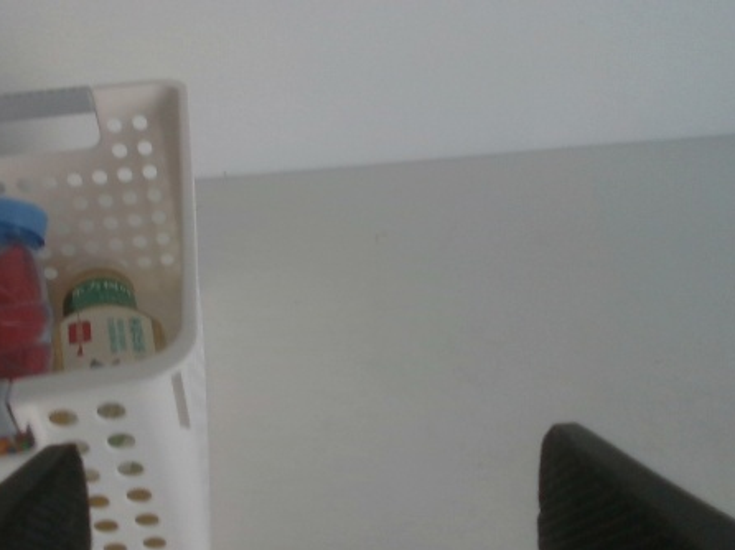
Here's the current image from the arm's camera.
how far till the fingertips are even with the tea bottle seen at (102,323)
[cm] The tea bottle seen at (102,323) is 25.1 cm ahead.
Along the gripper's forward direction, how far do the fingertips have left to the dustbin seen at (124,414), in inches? That'd be 4.3 in.
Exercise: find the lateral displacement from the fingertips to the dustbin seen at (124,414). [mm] I'd say 59 mm left.
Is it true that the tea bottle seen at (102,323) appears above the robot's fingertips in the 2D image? Yes.
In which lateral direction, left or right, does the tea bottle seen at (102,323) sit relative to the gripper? Easy: left.
